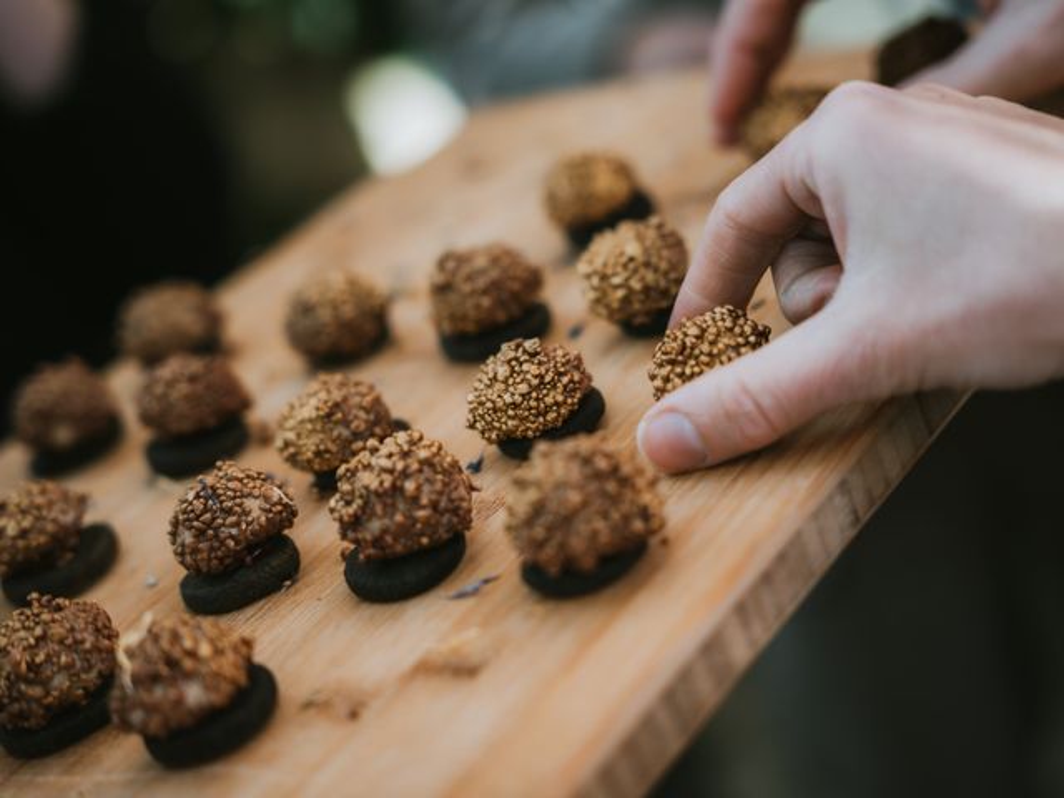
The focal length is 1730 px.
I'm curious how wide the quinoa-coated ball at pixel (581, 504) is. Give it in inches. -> My estimate is 1.3 in.
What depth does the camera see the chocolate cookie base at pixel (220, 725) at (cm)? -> Depth: 37.0 cm.
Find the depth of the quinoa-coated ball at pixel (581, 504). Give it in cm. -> The camera is 36.5 cm from the quinoa-coated ball at pixel (581, 504).
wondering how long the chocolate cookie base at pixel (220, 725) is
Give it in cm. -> It's 2.9 cm long.
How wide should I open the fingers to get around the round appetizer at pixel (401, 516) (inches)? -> I'd say 1.3 in.
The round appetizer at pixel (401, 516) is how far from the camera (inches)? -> Around 15.4 in.
